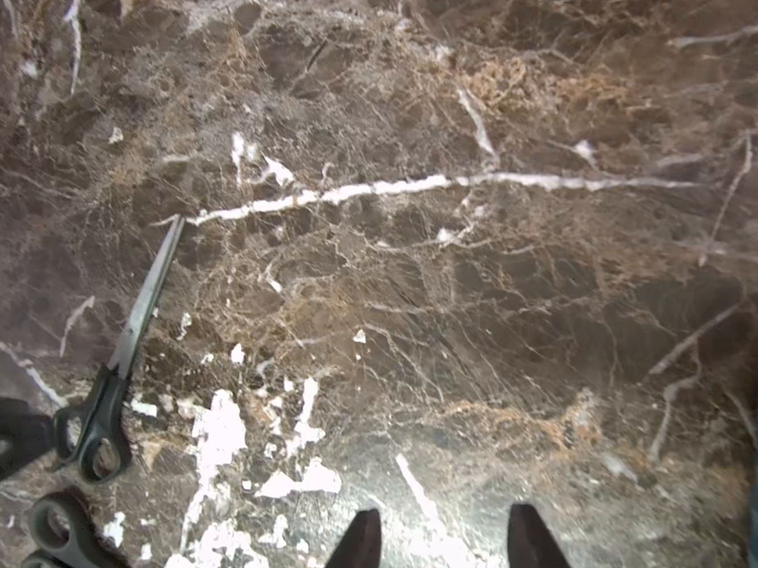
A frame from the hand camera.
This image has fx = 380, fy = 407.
The distance from the fingertips to the scissors at 86,426 is 23.5 cm.
